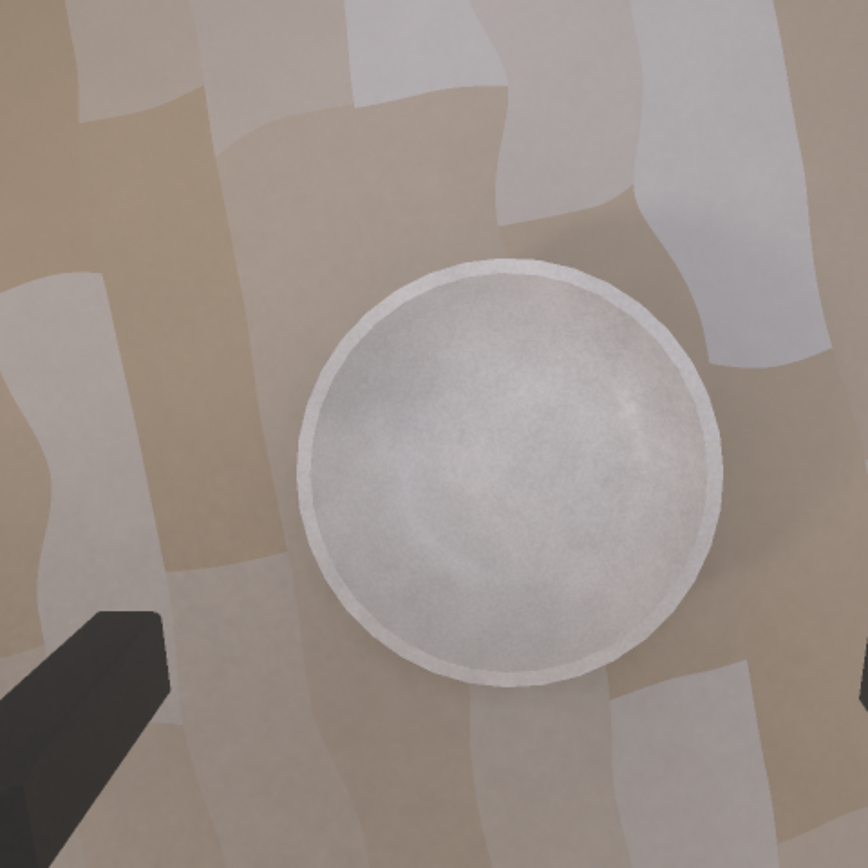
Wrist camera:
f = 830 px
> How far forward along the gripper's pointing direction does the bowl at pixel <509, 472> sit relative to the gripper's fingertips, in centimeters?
The bowl at pixel <509, 472>: 8.5 centimeters.
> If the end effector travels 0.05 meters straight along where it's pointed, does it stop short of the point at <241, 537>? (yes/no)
yes
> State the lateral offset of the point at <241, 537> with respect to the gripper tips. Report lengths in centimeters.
Maybe 6.3 centimeters left.
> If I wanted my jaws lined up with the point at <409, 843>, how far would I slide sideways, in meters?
My estimate is 0.023 meters left.
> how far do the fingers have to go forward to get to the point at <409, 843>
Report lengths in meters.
Something like 0.067 meters.
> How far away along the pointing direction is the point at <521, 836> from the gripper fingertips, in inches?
Around 2.6 inches to go.
